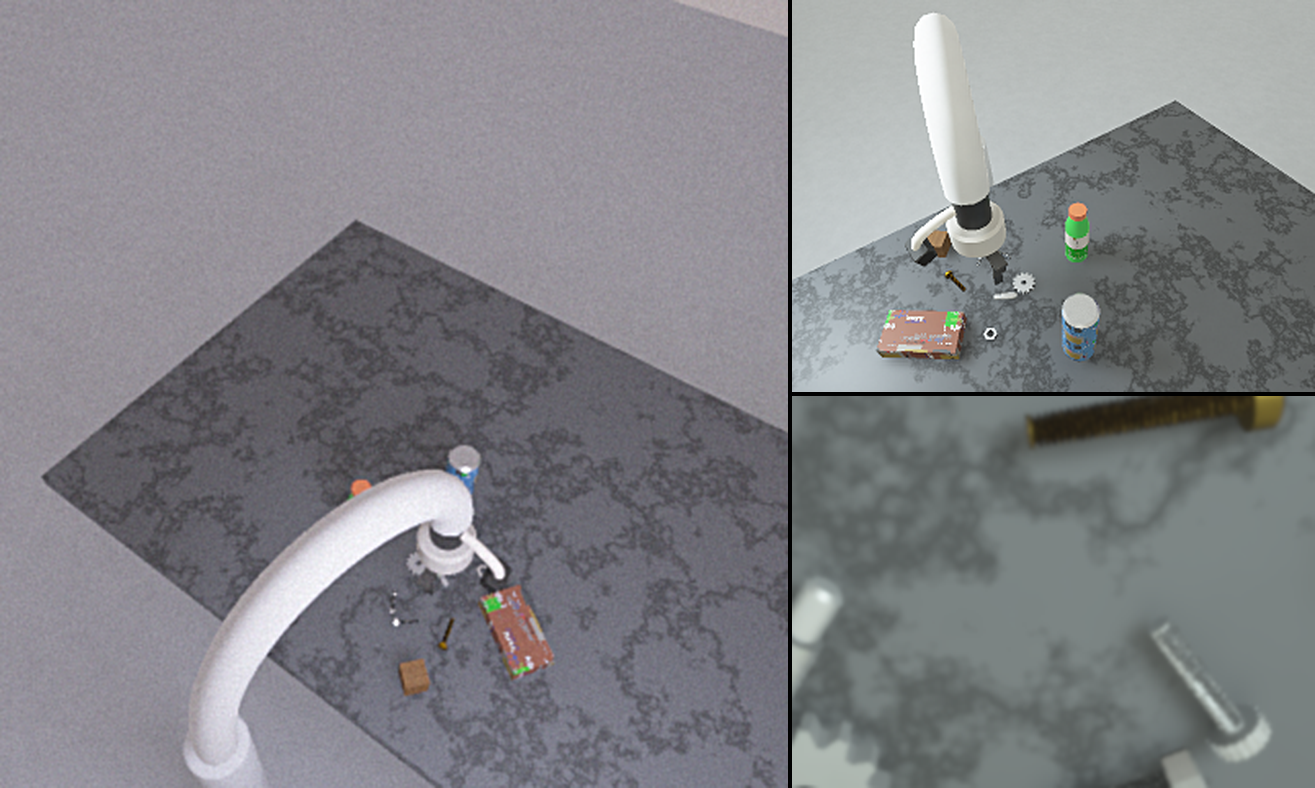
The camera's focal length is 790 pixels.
the bolt at (1235,397) observed depth: 16 cm
distance the bolt at (1235,397) to the surface at (936,503): 7 cm
the surface at (945,749) / the surface at (823,720) distance: 3 cm
the surface at (1285,668) to the surface at (1007,690) straight line: 7 cm
depth reading for the surface at (1285,668): 20 cm
